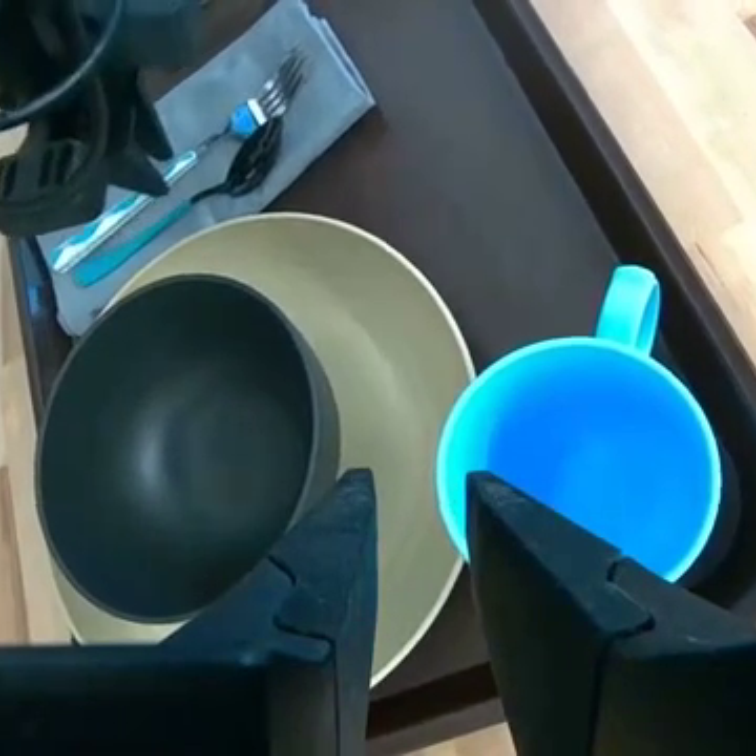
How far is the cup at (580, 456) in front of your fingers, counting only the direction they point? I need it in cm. 14.3 cm
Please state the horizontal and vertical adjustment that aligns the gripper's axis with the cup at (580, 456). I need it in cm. right by 7.3 cm and down by 6.5 cm
